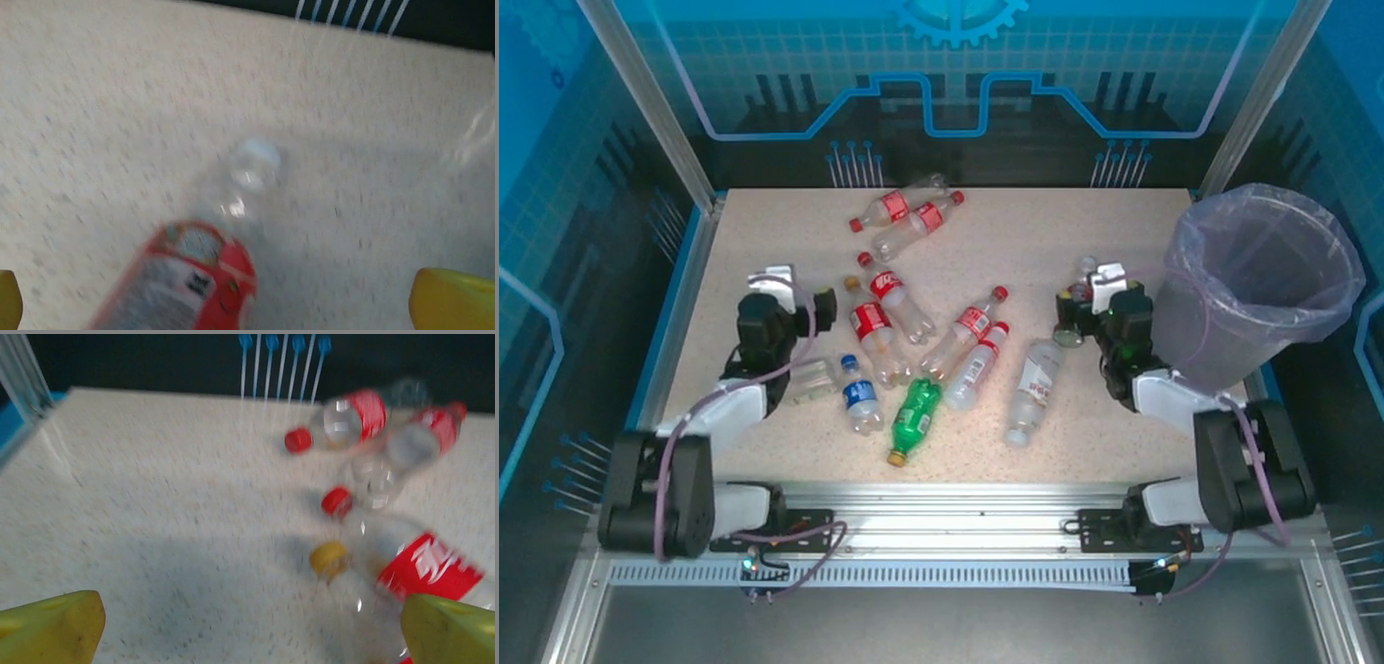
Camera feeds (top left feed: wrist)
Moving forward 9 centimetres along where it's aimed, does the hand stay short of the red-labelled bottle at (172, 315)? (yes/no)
no

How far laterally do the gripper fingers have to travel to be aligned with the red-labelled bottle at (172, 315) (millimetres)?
16 to the left

